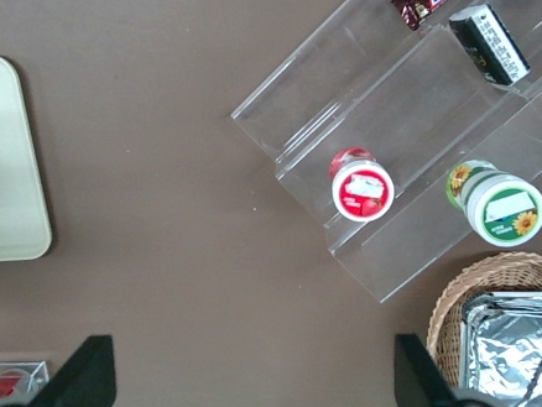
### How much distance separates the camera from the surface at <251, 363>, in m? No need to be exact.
around 0.69 m

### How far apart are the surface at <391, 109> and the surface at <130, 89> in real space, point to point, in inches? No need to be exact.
around 12 in

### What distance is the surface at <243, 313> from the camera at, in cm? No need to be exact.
around 67 cm

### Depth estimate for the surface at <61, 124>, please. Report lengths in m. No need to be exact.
around 0.61 m

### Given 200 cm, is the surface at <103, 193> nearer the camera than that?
yes

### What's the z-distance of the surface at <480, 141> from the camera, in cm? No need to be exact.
around 51 cm

